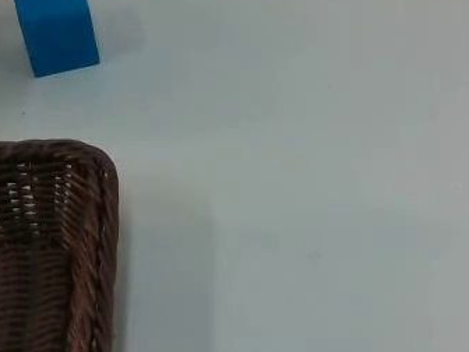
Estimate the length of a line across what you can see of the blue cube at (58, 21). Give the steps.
True size ≈ 4.9 cm
Edge pixels: (21, 30), (90, 15)
Size in pixels = √((90 - 21)² + (30 - 15)²) = 71 px
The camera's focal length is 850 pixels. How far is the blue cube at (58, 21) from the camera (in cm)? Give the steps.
Depth = focal length · true size / size in pixels = 850 · 4.9 / 71 = 58.7 cm
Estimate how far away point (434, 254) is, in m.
0.486
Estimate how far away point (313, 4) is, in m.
0.647
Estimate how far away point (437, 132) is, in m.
0.549
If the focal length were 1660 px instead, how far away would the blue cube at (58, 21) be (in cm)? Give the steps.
Depth = focal length · true size / size in pixels = 1660 · 4.9 / 71 = 114.6 cm
